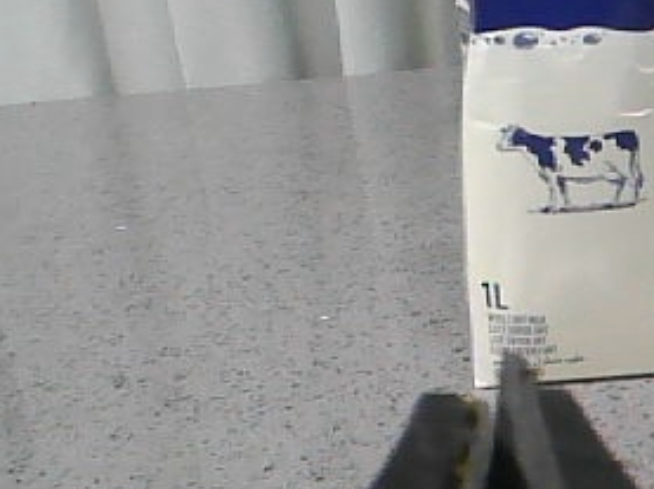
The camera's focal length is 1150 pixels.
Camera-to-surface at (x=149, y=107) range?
31 in.

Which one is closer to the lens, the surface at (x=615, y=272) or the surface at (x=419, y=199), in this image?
The surface at (x=615, y=272).

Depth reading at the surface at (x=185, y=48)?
32 in.

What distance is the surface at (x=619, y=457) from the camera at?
12 in.

